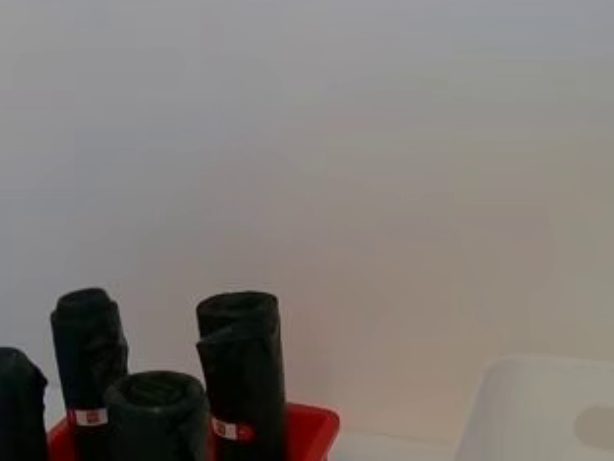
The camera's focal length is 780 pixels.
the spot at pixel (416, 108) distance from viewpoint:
528 millimeters
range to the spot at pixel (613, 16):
477 millimeters
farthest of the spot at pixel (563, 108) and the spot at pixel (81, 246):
the spot at pixel (81, 246)
